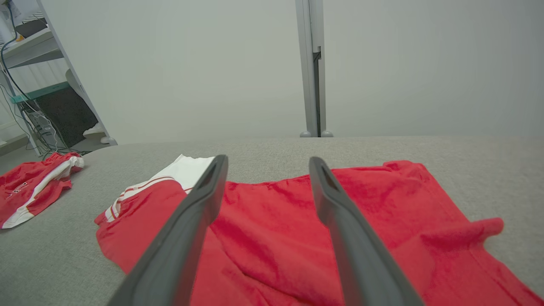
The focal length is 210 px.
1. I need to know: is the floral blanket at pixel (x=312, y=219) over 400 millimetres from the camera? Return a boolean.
I can't spot any floral blanket.
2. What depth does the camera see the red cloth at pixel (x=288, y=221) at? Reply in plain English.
It's about 216 millimetres away.
